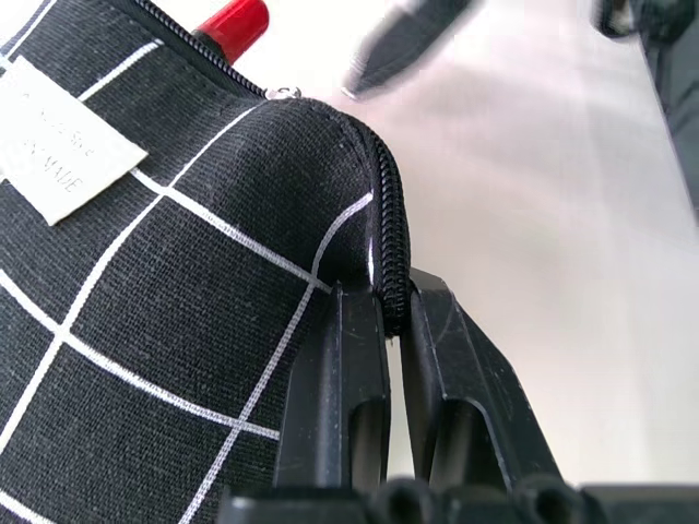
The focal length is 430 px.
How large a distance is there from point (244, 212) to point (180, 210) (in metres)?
0.014

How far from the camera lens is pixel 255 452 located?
0.280 feet

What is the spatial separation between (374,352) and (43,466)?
0.234 ft

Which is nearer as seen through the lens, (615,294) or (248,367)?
(248,367)

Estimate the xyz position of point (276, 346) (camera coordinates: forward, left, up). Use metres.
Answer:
(0.090, 0.015, -0.017)

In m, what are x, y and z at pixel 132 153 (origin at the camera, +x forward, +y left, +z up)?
(0.102, 0.052, 0.026)

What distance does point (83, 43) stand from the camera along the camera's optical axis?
11.0 cm

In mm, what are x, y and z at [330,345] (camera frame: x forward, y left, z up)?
(69, 3, -13)

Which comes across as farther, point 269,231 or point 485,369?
point 269,231

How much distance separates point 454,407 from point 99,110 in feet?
0.352

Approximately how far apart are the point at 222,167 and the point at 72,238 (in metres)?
0.037

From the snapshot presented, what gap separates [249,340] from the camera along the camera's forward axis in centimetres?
8.9

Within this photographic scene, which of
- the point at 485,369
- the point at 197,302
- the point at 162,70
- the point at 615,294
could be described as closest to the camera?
the point at 485,369

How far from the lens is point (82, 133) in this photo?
10.5cm

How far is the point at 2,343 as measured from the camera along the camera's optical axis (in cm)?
9.1

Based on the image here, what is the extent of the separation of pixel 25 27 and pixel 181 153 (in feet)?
0.207

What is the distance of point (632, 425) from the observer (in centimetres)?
16.7

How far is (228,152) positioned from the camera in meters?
0.095

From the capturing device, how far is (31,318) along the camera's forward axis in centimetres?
9.0

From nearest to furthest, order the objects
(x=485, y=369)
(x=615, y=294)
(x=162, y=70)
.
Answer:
(x=485, y=369), (x=162, y=70), (x=615, y=294)

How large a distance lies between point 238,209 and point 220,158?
1.4cm

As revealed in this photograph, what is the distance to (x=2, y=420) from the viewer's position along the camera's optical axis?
0.286 feet

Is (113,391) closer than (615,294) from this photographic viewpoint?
Yes
